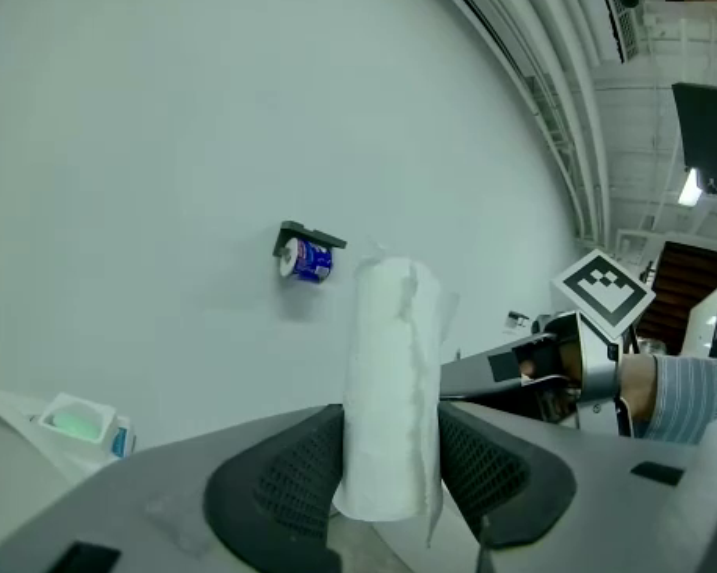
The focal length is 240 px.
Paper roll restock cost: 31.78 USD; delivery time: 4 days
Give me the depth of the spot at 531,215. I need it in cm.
The spot at 531,215 sits about 154.0 cm away.
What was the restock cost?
The restock cost was 31.78 USD.
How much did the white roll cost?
The photo can't show what the white roll cost.
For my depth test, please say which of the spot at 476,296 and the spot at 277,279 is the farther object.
The spot at 476,296, it's more distant.
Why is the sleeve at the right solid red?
It's not red; it's blue-grey with stripes.
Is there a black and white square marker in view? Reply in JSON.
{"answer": "yes"}
